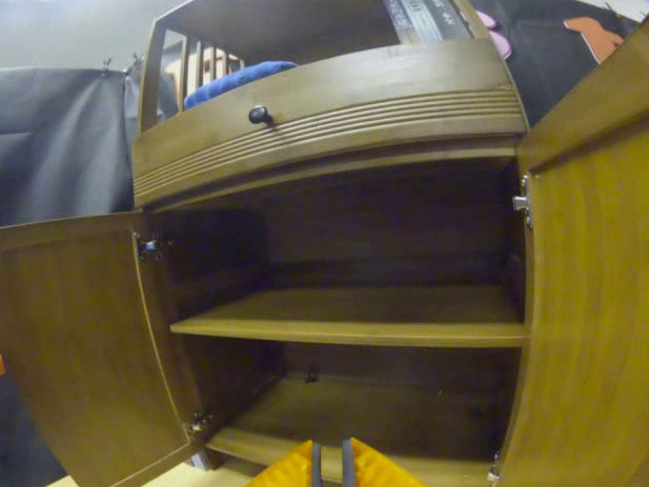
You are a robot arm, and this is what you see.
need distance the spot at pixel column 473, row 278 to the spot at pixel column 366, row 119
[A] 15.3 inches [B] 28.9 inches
[A]
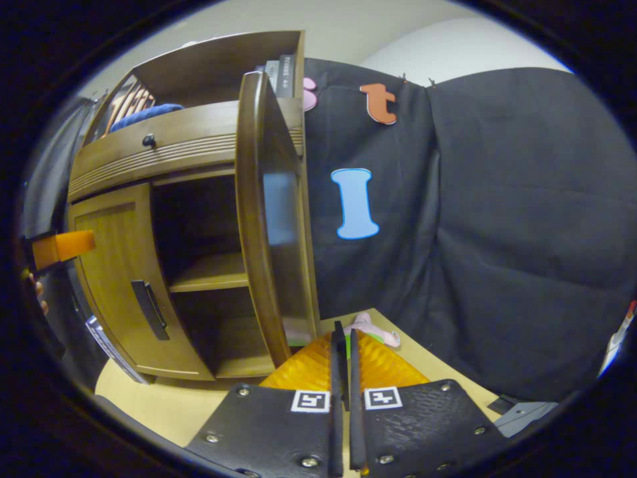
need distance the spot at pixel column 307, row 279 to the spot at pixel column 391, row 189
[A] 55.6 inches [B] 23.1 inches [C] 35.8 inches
[B]
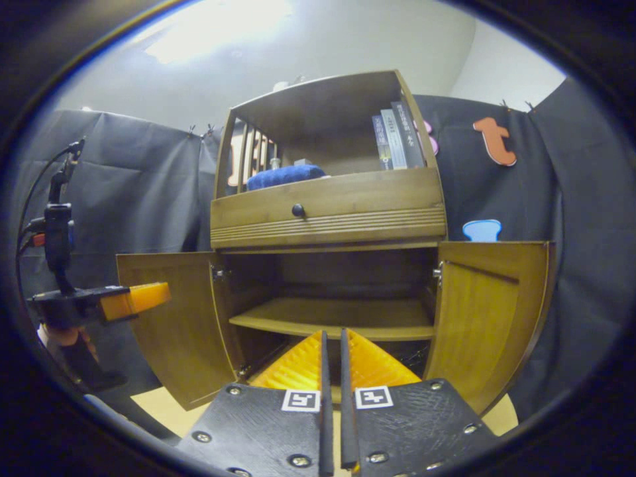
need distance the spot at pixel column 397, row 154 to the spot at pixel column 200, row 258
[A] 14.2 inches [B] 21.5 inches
[B]
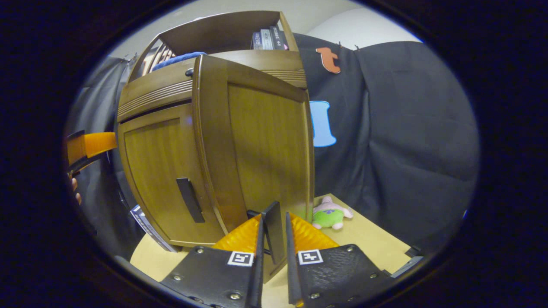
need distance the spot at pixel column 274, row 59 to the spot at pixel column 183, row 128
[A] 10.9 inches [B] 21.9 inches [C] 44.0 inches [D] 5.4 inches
[A]
